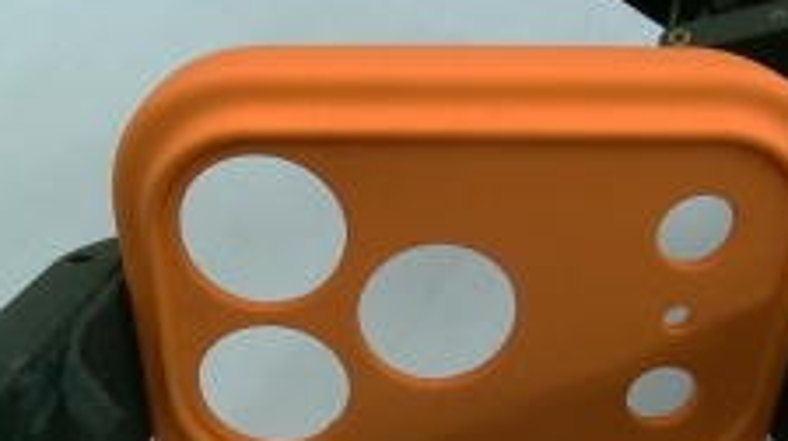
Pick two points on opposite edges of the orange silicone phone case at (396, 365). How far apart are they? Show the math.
Actual span ≈ 7.2 cm
Opposite edges: (145, 365), (782, 365)
Span in the image = 782 - 145 = 637 px
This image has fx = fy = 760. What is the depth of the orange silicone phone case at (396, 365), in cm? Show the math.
Distance = focal length · actual span / span in the image = 760 · 7.2 / 637 = 8.6 cm
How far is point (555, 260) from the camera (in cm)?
7.9
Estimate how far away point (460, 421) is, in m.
0.09
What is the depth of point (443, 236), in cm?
7.8
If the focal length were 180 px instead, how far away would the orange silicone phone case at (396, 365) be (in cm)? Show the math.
Distance = focal length · actual span / span in the image = 180 · 7.2 / 637 = 2.0 cm
